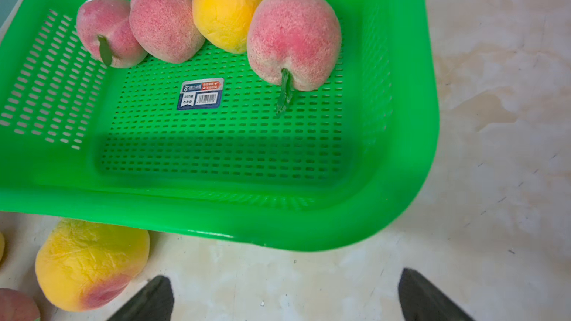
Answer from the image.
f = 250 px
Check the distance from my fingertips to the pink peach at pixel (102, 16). 322 millimetres.
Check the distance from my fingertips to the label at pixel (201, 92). 234 millimetres.
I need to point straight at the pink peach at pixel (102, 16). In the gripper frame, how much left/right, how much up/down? 201 millimetres left, 86 millimetres up.
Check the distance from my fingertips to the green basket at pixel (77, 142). 316 millimetres.
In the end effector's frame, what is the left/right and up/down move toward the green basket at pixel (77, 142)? 245 millimetres left, 36 millimetres down.
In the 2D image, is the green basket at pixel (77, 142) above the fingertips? Yes.
